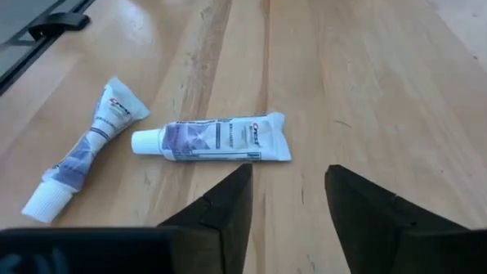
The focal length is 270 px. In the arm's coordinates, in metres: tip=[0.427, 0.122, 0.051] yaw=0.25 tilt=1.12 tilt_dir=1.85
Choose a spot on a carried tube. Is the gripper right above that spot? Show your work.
Carried tube: at (120, 109)
Going straight down, the gripper lands at: (289, 231)
Gap right in the image ≈ -0.111 m
Gap up in the image ≈ 0.075 m
Image right, in the arm's axes = (cos(yaw), sin(yaw)) = (cos(0.25), sin(0.25)) = (0.969, 0.247)
Image up, in the arm's axes = (-sin(yaw), cos(yaw)) = (-0.247, 0.969)
Move = gap right × image right + gap up × image up = -0.111 × (0.969, 0.247) + 0.075 × (-0.247, 0.969) = (-0.126, 0.045) m
Target = tip + move = (0.427, 0.122) + (-0.126, 0.045) = (0.301, 0.167) m
Distance to move = √((-0.126)² + 0.045²) = 0.134 m
Lined up (within 0.02 m)? 0.134 ≥ 0.02, so no
